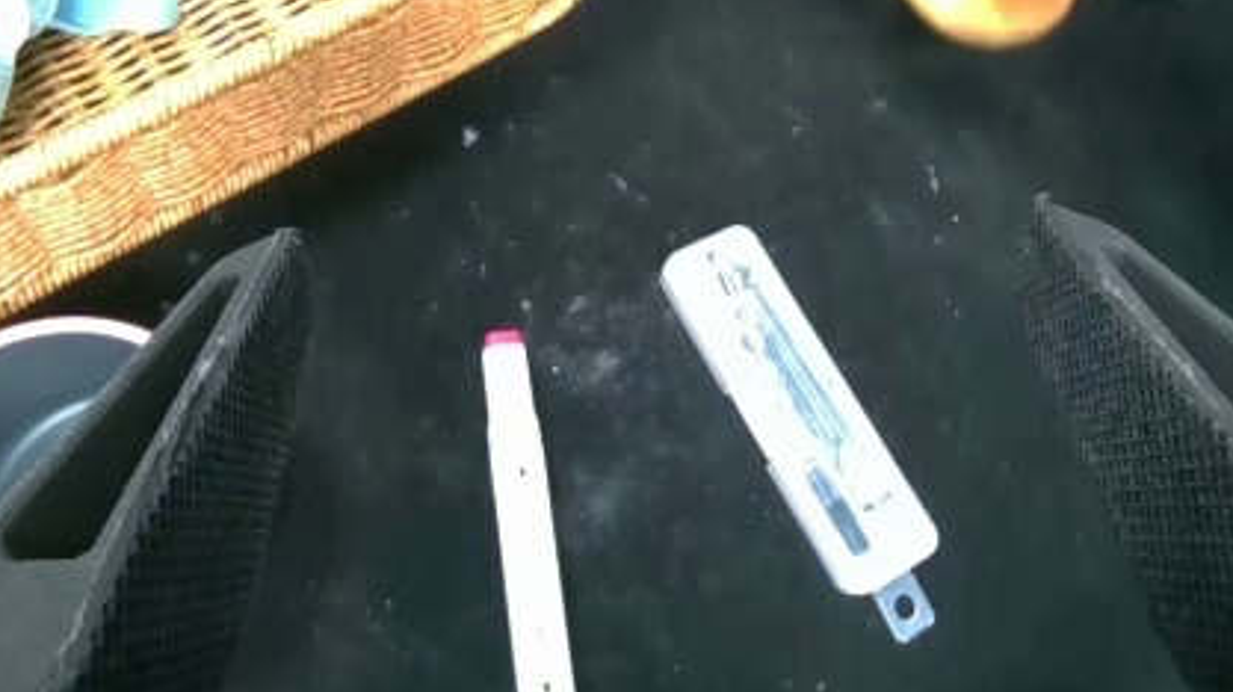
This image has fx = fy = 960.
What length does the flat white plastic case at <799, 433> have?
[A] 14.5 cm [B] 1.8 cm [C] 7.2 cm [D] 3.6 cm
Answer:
[A] 14.5 cm
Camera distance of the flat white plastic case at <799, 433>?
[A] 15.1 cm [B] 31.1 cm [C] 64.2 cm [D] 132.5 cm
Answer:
[B] 31.1 cm
